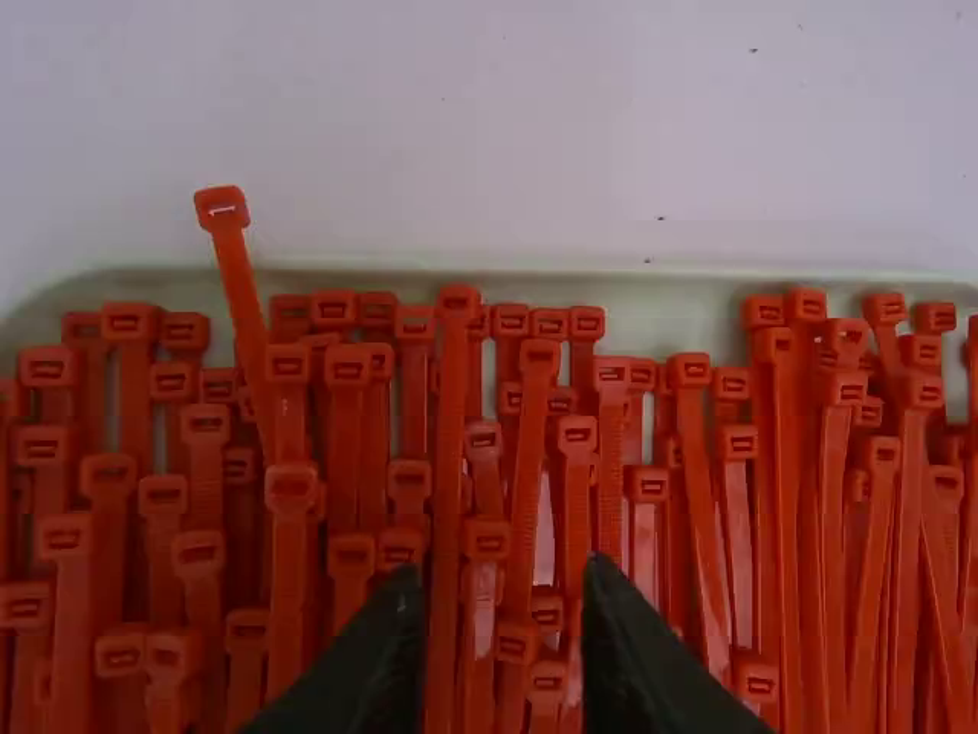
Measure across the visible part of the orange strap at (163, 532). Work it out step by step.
Real span ≈ 3.0 cm
Endpoints: (163, 474), (163, 627)
Apparent span = 627 − 474 = 153 px
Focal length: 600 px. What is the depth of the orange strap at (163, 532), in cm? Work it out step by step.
Depth = focal length × real span ÷ apparent span = 600 × 3.0 ÷ 153 = 11.8 cm
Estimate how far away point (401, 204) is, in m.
0.149
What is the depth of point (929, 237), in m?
0.175
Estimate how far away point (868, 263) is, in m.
0.170
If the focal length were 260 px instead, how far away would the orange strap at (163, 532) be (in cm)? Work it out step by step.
Depth = focal length × real span ÷ apparent span = 260 × 3.0 ÷ 153 = 5.1 cm
